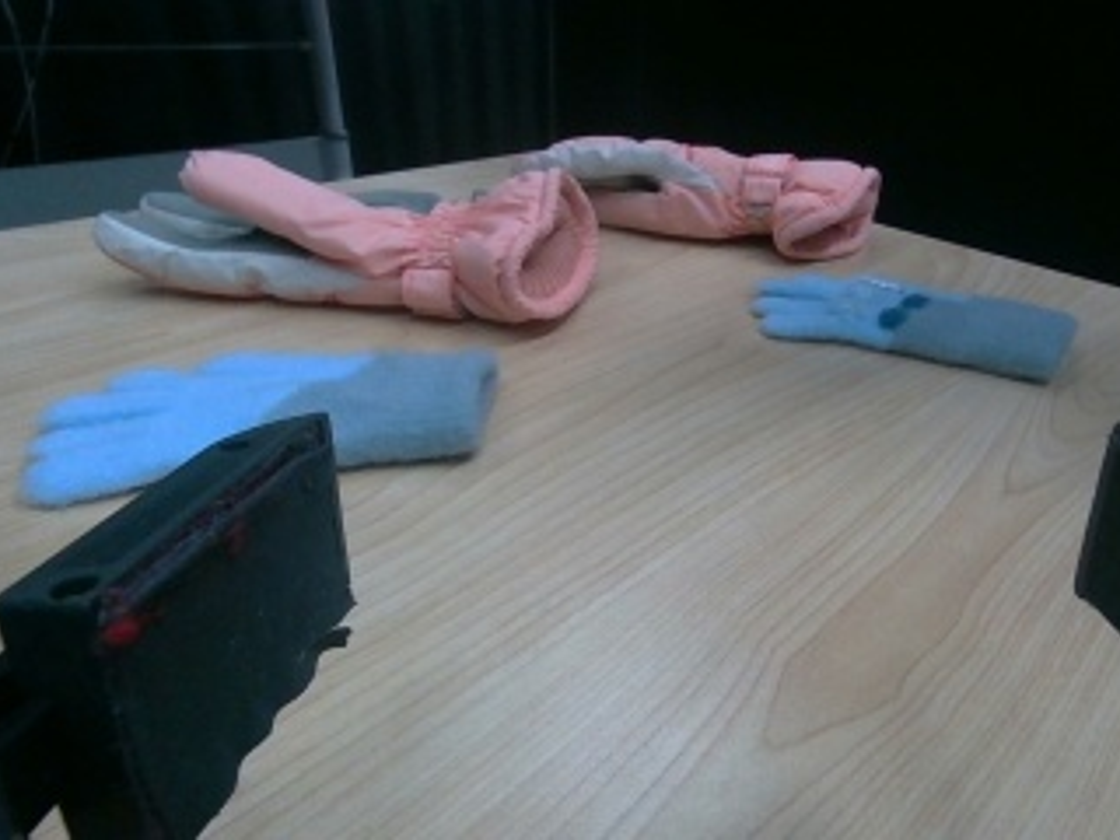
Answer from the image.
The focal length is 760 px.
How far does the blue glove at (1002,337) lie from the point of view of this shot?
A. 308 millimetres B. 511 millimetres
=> A
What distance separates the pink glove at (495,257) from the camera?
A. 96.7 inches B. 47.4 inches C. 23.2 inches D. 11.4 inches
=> D
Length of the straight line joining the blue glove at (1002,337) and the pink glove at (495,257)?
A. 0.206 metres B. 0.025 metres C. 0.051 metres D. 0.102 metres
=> A
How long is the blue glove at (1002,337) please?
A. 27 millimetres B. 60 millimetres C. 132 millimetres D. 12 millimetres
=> C
